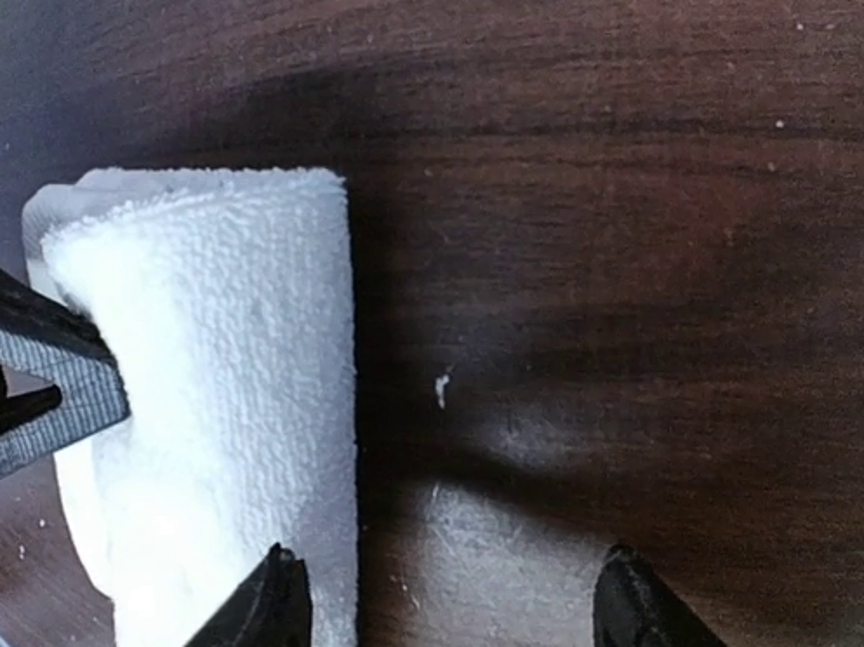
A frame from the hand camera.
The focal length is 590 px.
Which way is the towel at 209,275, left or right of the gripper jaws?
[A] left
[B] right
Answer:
[A] left
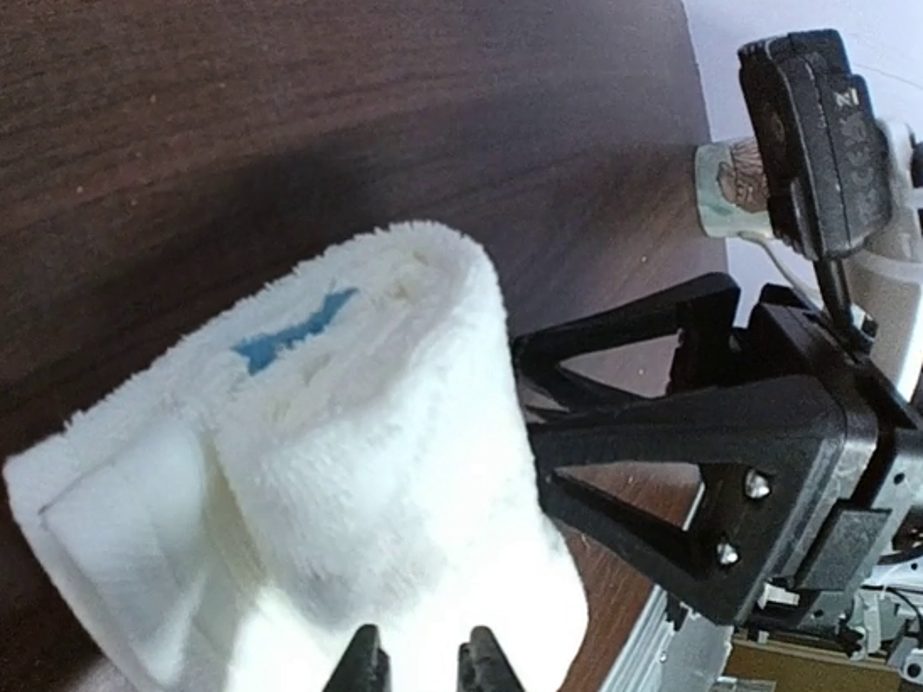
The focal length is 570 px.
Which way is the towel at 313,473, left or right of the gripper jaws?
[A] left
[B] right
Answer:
[A] left
